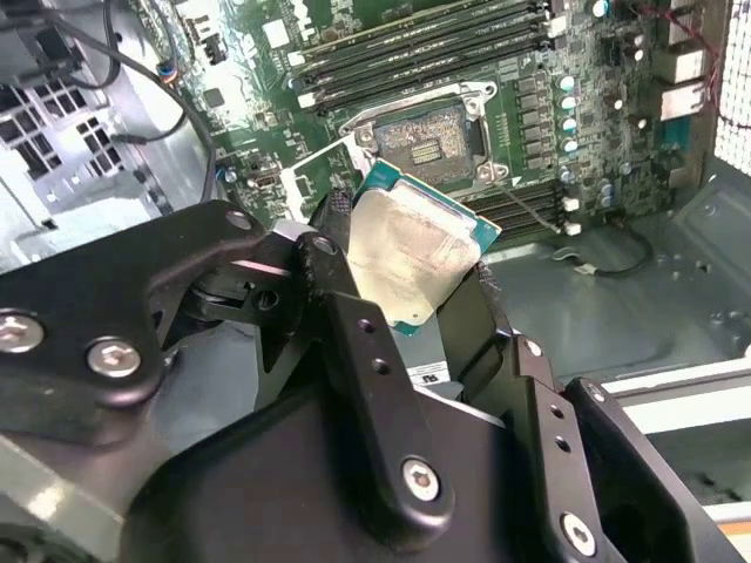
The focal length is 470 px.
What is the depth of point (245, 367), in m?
0.331
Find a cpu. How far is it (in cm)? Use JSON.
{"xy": [411, 246], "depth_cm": 14.3}
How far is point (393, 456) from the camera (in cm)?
6.3
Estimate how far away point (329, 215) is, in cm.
13.3
